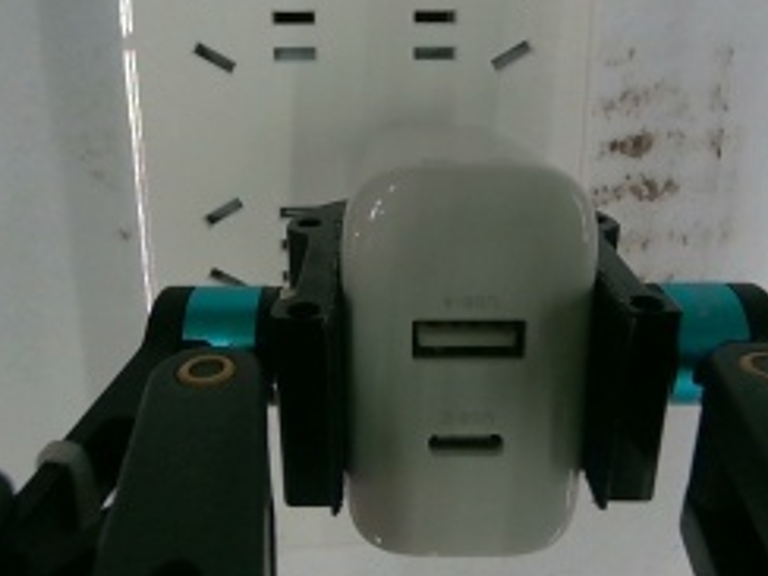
Prompt: Please tell me how long the white charger block at column 470, row 234 is. I need it in cm.
Response: 5.1 cm

Prompt: How wide is the white charger block at column 470, row 234, for grasping purposes? I need it in cm.
Response: 2.9 cm

Prompt: How far back from the lens is the white charger block at column 470, row 234? I need it in cm.
Response: 8.0 cm

